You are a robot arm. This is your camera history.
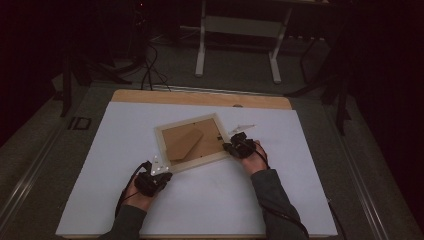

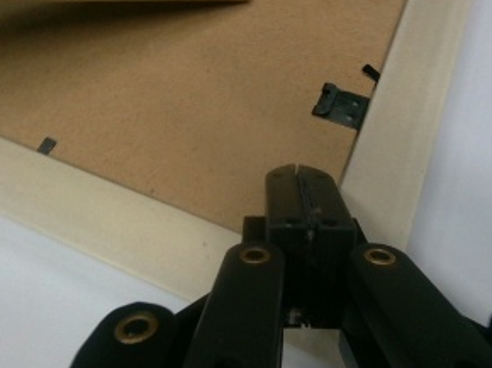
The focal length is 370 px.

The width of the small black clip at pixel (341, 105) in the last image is 1.9 cm.
